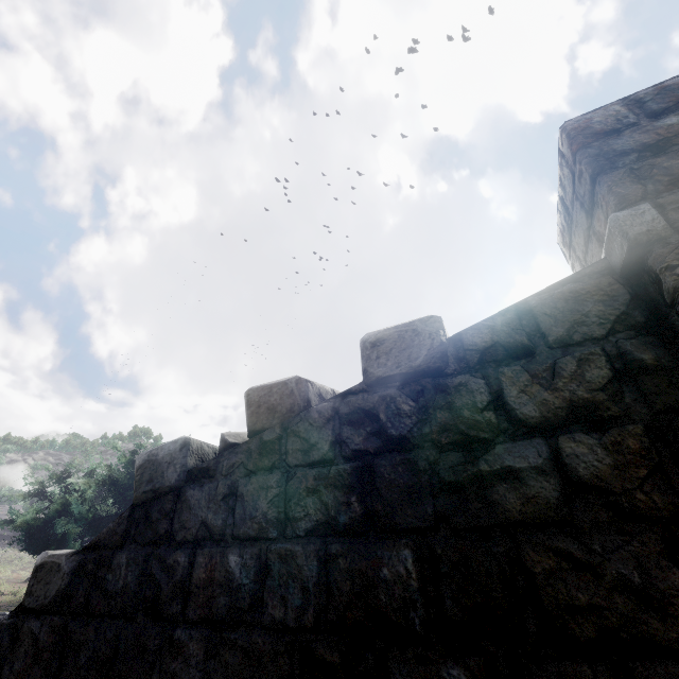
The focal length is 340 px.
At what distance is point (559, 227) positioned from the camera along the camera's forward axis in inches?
130

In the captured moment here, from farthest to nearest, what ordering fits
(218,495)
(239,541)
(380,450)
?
(218,495), (239,541), (380,450)

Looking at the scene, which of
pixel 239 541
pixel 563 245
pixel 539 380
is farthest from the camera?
pixel 563 245

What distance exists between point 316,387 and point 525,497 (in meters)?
1.76

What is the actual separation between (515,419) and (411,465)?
0.69m

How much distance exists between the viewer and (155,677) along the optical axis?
2295 mm

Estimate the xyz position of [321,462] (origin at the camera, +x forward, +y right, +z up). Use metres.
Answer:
(2.49, -0.13, -0.90)

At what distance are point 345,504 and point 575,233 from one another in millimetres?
2915

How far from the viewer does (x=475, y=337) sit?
7.86 ft

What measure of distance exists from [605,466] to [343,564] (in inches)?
61.8

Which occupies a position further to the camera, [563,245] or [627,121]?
[563,245]

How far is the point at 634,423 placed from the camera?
5.81 ft

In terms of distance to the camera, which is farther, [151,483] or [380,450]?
[151,483]

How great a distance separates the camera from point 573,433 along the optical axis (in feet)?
6.14

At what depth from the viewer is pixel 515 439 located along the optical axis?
1986 millimetres

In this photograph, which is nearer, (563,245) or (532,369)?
(532,369)

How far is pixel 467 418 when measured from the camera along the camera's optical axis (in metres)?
2.16

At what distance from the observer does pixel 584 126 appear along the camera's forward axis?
8.13 feet

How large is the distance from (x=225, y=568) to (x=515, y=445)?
2.16 metres

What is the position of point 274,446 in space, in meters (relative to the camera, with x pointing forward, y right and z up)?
(2.75, -0.53, -0.86)

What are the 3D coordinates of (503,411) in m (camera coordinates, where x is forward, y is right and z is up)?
(2.09, 1.01, -0.44)

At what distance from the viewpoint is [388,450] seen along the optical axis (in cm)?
230

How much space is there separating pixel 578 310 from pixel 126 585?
3965 millimetres
